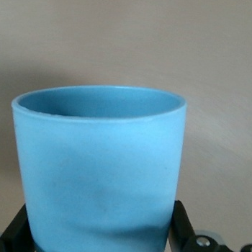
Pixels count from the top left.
Nearer to camera: the cup @ 99,174, or the spot at pixel 87,34? -> Looks like the cup @ 99,174.
Nearer to camera: the spot at pixel 175,116, or the spot at pixel 204,30? -> Looks like the spot at pixel 175,116.
Nearer to camera: the spot at pixel 52,170, or the spot at pixel 194,170? -> Looks like the spot at pixel 52,170.
Depth of the spot at pixel 186,146 from the viewer? -> Somewhere near 289 mm.
Measure how far the spot at pixel 52,170 and the spot at pixel 87,34 are from each other. -> 189 mm
Now find how far the cup @ 99,174 is from the spot at pixel 194,170. -> It comes to 206 mm.
